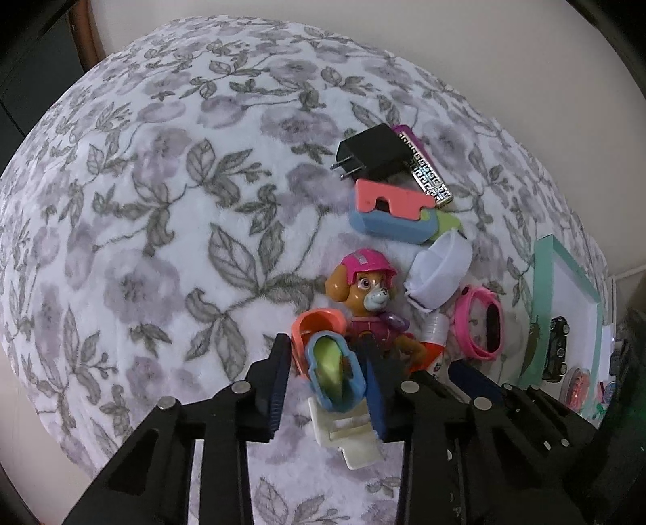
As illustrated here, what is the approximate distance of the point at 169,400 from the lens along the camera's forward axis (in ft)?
0.217

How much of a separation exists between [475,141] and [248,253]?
31.4 cm

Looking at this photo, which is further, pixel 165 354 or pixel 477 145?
pixel 477 145

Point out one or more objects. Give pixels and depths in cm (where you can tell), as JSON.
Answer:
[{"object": "orange cup", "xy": [317, 329], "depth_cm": 10.7}, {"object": "blue ring toy", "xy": [334, 373]}, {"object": "puppy toy", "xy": [370, 297], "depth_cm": 14.1}]

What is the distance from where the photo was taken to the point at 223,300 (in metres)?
0.156

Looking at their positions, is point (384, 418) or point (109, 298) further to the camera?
point (109, 298)

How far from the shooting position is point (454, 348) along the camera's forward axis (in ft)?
0.573

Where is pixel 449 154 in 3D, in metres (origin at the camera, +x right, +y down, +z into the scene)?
(0.143, -0.138, 0.226)

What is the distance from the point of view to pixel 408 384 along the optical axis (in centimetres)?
7.8

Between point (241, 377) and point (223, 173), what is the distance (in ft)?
0.507

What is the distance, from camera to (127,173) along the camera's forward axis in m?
0.162

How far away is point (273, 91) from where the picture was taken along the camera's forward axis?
210mm

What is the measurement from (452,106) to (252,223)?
330 mm

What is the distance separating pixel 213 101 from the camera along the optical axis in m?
0.196

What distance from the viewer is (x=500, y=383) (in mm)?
175

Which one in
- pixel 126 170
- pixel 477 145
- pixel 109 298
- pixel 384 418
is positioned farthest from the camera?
pixel 477 145

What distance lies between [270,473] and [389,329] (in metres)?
0.132

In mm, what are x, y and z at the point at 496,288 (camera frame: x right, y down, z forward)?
(168, 10, 196)
